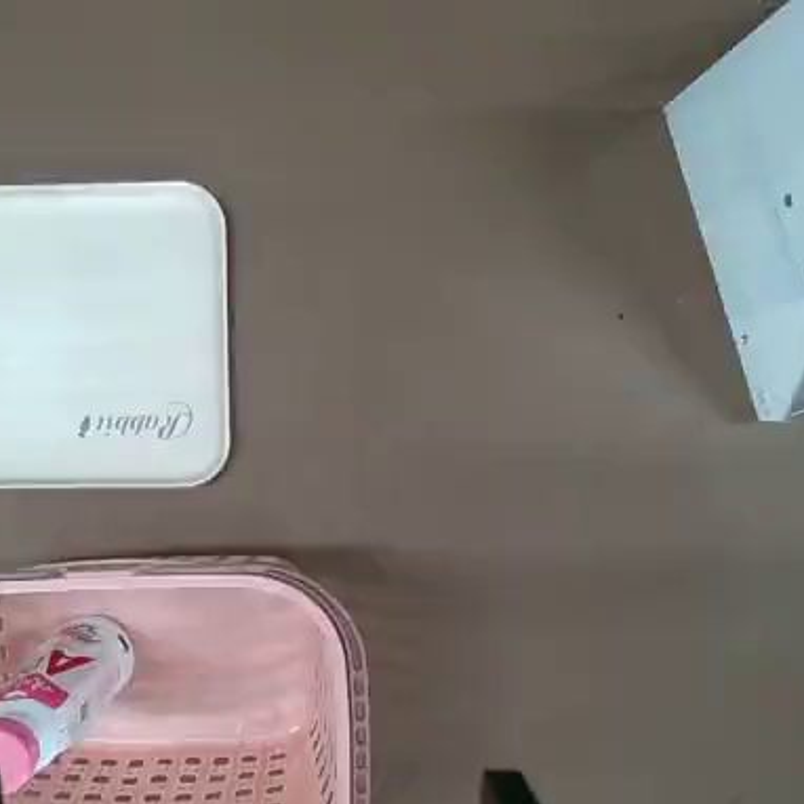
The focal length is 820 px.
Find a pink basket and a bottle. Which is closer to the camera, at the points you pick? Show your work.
Pink basket: pixel (217, 779), depth ≈ 59.8 cm
Bottle: pixel (72, 674), depth ≈ 52.7 cm
Depths: 52.7 < 59.8
Answer: bottle
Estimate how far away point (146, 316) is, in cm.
60.5
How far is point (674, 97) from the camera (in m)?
0.57
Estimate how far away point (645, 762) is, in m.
0.64
